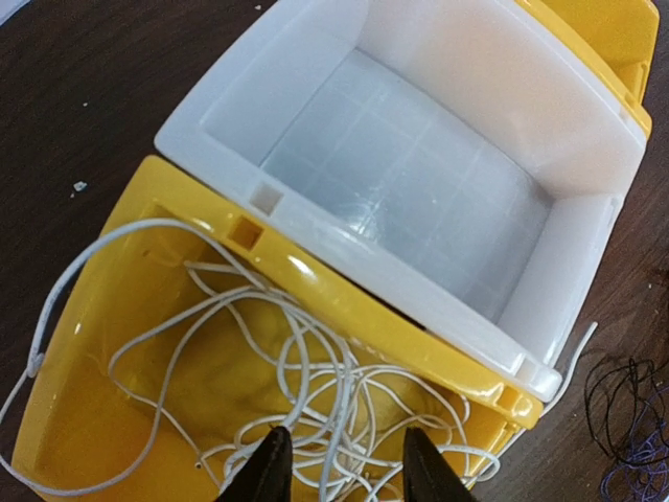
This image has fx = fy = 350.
### Can you estimate how far the point at (x=592, y=402) is from the point at (x=331, y=40) in inches? Round it.
11 inches

### Is it the point at (x=508, y=290) or the point at (x=310, y=60) that's closer to the camera?
The point at (x=310, y=60)

### Estimate how far from the lens the point at (x=635, y=134) is. Use inches. Round it.
4 inches

### What depth does the camera see the point at (x=331, y=40) at in inches? Round it.
5 inches

### Say the depth of the point at (x=86, y=393). Use inches. Round it.
4 inches

### Between the point at (x=592, y=402) and the point at (x=144, y=274), which is at greater depth?
The point at (x=592, y=402)

